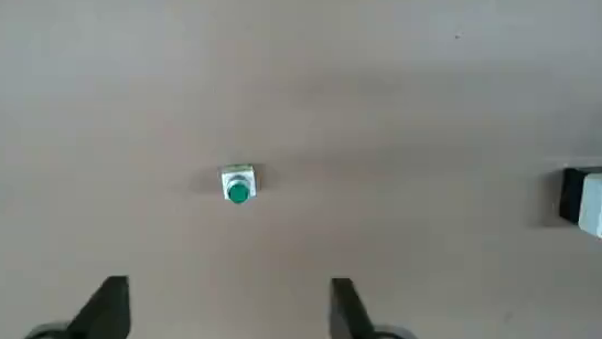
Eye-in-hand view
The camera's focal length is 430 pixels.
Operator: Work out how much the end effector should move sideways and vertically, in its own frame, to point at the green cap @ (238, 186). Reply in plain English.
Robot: Move 0.015 m left and 0.030 m down.
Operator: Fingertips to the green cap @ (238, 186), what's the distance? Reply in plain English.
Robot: approx 0.332 m
